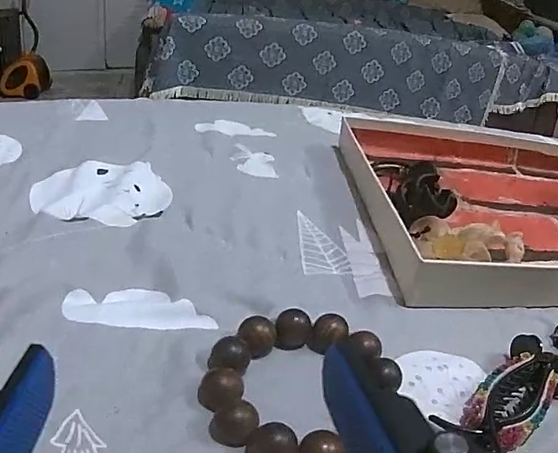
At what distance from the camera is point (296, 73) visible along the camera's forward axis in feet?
5.060

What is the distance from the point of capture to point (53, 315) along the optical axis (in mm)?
232

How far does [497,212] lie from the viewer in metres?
0.401

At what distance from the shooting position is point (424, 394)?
0.738 feet

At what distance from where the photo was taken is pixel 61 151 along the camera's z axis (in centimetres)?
39.8

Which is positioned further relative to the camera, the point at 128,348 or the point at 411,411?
the point at 128,348

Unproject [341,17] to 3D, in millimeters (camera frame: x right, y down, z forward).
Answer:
(427, -1277, 2794)

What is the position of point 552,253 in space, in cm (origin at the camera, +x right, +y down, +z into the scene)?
(22.9, 2.3, 35.4)

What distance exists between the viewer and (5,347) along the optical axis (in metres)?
0.207

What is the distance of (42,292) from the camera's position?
0.805ft

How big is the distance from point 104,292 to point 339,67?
1455 mm

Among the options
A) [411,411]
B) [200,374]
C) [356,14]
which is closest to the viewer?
[411,411]

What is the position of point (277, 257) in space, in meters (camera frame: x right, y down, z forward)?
(-0.001, 0.019, 0.309)

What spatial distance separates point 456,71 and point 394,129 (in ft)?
4.505

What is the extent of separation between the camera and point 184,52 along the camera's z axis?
1.431 m

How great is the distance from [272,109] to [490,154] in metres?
0.257

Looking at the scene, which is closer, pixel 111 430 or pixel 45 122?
pixel 111 430

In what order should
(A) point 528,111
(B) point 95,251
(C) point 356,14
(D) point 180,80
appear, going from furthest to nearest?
1. (C) point 356,14
2. (A) point 528,111
3. (D) point 180,80
4. (B) point 95,251

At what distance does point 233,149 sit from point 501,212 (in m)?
0.253

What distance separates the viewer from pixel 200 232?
319mm

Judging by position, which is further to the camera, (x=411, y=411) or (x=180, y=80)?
(x=180, y=80)

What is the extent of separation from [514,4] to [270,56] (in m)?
2.545

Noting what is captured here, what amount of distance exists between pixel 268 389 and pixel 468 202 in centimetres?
27.5
